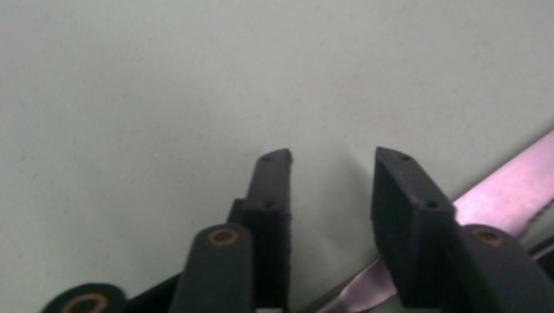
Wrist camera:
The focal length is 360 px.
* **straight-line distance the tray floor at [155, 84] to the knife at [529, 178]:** 13.6 cm
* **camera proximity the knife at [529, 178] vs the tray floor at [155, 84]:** The knife
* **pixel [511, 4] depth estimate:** 12.4 cm
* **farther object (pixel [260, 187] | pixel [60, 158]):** Pixel [60, 158]
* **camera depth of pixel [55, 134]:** 14.4 cm
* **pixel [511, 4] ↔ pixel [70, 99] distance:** 16.9 cm
